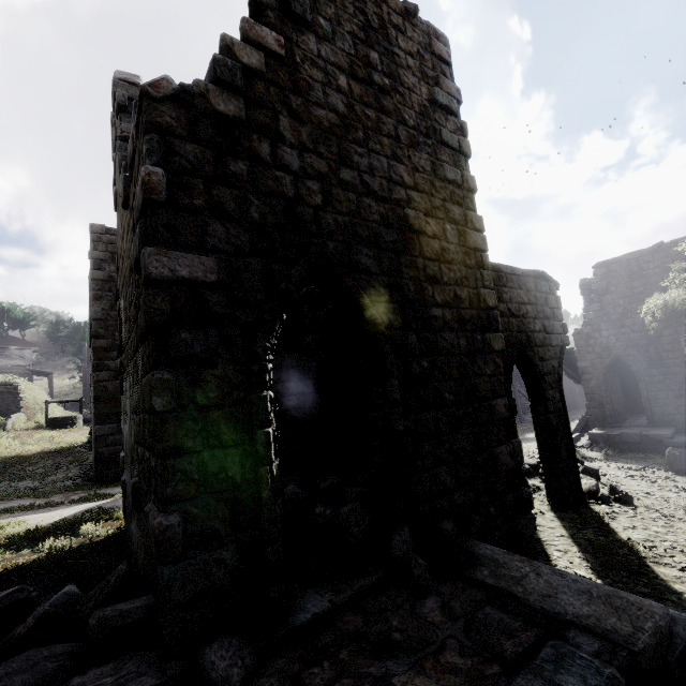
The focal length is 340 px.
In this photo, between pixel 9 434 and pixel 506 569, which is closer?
pixel 506 569

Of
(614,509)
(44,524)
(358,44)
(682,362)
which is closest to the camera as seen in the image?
(358,44)

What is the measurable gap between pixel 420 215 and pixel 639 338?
67.5 feet

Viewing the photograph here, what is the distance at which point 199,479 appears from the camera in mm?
3268

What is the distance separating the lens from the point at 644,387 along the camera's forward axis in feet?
62.7

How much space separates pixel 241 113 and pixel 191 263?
6.88 ft

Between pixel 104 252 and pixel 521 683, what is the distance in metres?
17.5

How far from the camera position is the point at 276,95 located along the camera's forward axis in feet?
15.0

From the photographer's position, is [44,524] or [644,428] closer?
[44,524]

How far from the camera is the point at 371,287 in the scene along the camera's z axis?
4977 mm

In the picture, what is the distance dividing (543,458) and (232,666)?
9209 mm

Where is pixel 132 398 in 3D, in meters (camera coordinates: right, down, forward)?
(-3.34, 0.87, 5.43)

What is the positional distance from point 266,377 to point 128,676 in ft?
8.75

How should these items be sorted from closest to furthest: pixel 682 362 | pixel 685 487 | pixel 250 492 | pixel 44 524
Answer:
1. pixel 250 492
2. pixel 44 524
3. pixel 685 487
4. pixel 682 362

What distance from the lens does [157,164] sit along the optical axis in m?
3.54

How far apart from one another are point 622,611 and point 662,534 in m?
6.61

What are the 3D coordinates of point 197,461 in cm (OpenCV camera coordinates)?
(-139, 113, 328)

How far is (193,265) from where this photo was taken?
3.55 m

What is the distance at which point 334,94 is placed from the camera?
5.23 meters

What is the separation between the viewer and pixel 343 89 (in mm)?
5367

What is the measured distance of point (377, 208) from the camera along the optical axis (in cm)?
535

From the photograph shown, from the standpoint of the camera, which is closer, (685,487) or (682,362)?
(685,487)

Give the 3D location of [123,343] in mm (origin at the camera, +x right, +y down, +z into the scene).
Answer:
(-4458, 11, 6977)
